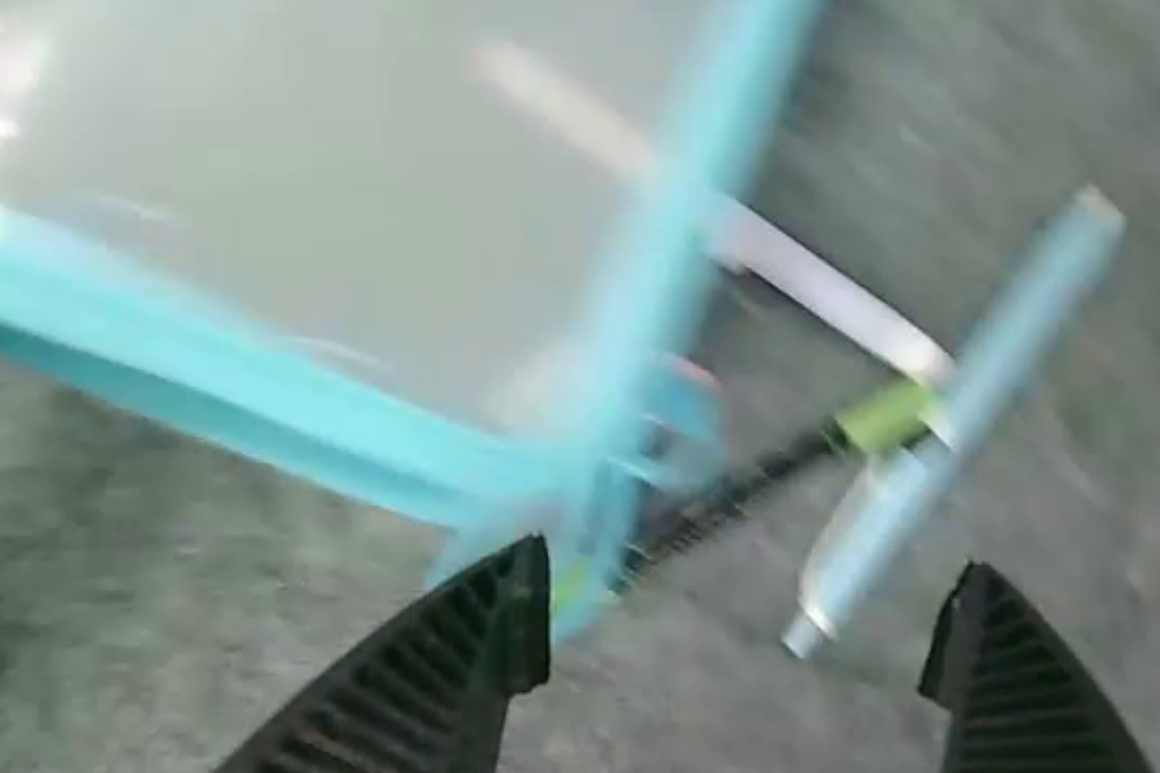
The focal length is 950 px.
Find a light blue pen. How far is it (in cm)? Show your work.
Position in the image: (976, 387)
Endpoints: (784, 636), (1112, 202)
Apparent span = √((1112 − 784)² + (636 − 202)²) = 544 px
Physical span ≈ 14.6 cm
Depth = focal length × physical span ÷ apparent span = 950 × 14.6 ÷ 544 = 25.5 cm
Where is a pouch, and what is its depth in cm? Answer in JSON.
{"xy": [360, 168], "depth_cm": 24.6}
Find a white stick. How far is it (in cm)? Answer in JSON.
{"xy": [787, 272], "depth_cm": 25.2}
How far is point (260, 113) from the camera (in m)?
0.243
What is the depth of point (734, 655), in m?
0.272
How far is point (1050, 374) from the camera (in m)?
0.260
